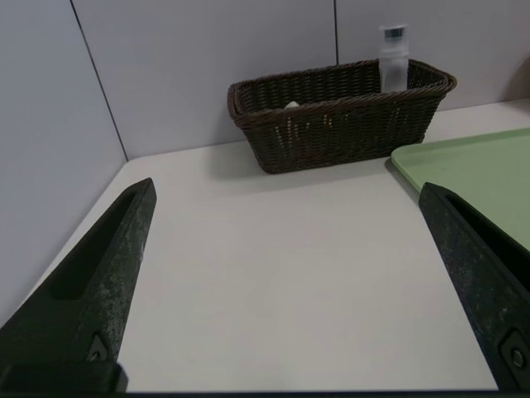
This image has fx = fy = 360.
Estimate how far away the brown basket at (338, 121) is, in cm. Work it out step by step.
Actual size ≈ 25.7 cm
Opposite edges: (242, 129), (442, 98)
Size in the image = √((442 − 242)² + (129 − 98)²) = 202 px
Depth = focal length × actual size ÷ size in the image = 360 × 25.7 ÷ 202 = 45.8 cm
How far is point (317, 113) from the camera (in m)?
0.436
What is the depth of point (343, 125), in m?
0.460
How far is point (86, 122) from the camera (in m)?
0.545
